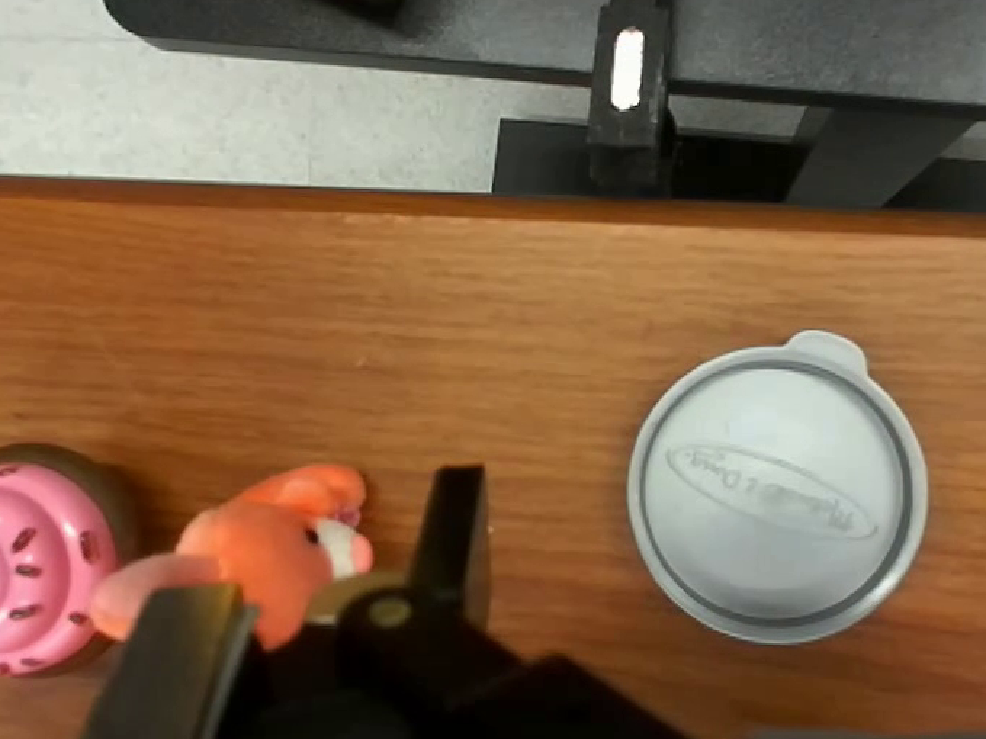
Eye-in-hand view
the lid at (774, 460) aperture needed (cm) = 7
